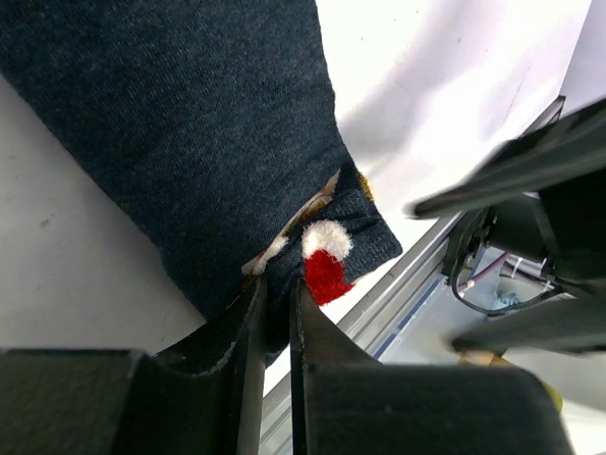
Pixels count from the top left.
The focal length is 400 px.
Camera distance of point 234,305?
=> About 11.0 cm from the camera.
What distance is point 361,79 from the camera at?
=> It's 16.6 cm away.
please estimate depth for point 20,230
=> 8.5 cm or so.
